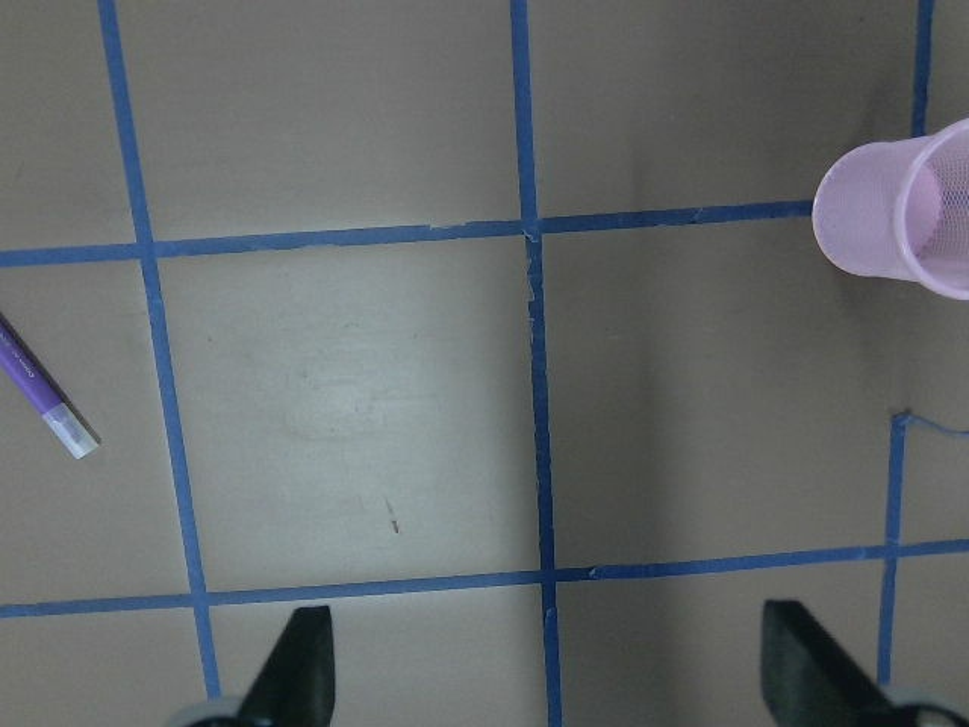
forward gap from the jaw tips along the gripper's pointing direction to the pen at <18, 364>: 288 mm.
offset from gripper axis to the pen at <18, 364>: Left: 311 mm, up: 28 mm.
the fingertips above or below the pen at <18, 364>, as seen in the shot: Below.
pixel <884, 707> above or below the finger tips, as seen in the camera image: Below.
